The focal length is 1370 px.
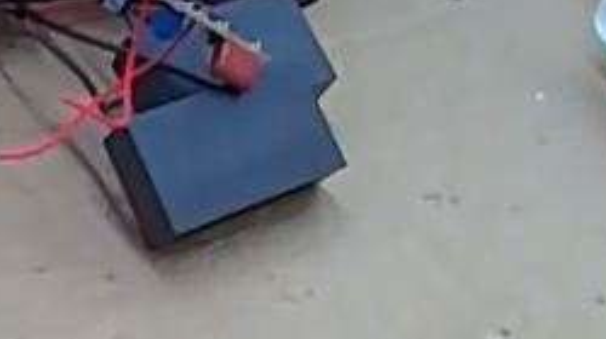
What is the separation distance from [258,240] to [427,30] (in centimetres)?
10.6

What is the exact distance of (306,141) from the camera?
0.325 metres

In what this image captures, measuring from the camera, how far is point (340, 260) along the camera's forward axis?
0.316 meters

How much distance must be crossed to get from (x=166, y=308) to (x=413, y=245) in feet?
0.198

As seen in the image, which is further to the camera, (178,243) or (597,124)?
(597,124)

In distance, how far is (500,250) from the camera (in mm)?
320

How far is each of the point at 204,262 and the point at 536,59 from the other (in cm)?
12.4

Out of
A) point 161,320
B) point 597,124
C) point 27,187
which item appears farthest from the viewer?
point 597,124

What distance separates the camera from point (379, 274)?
312mm

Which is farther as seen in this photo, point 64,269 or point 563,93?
point 563,93

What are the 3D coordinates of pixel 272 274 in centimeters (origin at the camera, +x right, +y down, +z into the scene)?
(-0.7, 2.4, 31.2)

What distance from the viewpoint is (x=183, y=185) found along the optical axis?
0.303 m

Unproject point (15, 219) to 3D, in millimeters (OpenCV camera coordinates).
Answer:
(-67, 12, 319)

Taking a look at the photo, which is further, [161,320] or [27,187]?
[27,187]

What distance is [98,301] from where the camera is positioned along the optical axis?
0.301m

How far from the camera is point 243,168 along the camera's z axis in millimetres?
311

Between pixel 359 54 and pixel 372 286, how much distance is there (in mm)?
97

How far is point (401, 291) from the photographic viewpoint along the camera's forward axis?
12.07 inches

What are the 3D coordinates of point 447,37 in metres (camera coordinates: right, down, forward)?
(0.042, -0.038, 0.396)

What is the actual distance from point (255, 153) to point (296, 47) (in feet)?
0.132

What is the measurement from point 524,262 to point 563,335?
0.023 m

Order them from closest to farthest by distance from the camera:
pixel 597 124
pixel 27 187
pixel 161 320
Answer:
pixel 161 320 → pixel 27 187 → pixel 597 124

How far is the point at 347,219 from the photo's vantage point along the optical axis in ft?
1.077
